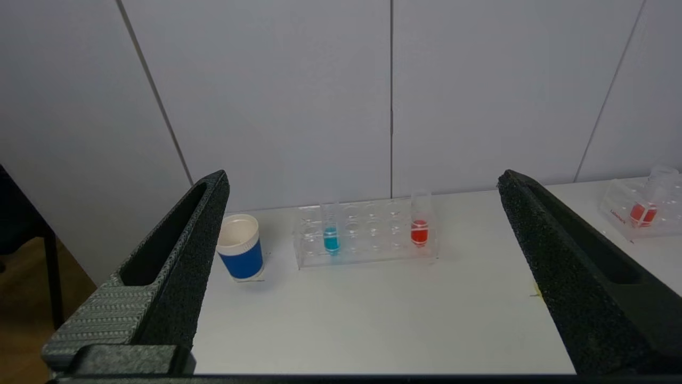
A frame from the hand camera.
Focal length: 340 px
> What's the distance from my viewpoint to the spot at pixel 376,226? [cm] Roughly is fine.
62 cm.
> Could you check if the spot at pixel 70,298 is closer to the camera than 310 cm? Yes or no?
Yes.
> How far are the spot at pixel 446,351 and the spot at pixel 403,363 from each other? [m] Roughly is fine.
0.06 m.
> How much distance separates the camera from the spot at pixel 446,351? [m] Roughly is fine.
0.45 m.
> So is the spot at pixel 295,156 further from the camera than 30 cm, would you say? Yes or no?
Yes.
